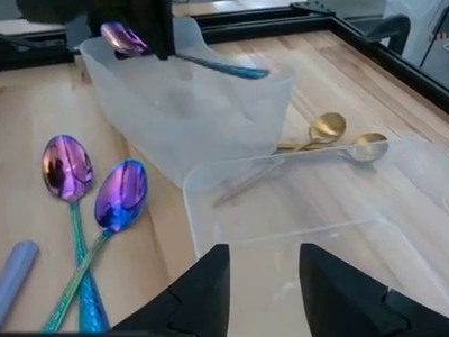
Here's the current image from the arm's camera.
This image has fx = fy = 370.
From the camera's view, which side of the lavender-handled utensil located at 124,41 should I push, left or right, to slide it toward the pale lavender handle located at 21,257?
right
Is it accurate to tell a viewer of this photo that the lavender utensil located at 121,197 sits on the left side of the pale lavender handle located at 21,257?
no
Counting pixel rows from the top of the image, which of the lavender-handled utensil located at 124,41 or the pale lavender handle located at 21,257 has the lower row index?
the lavender-handled utensil
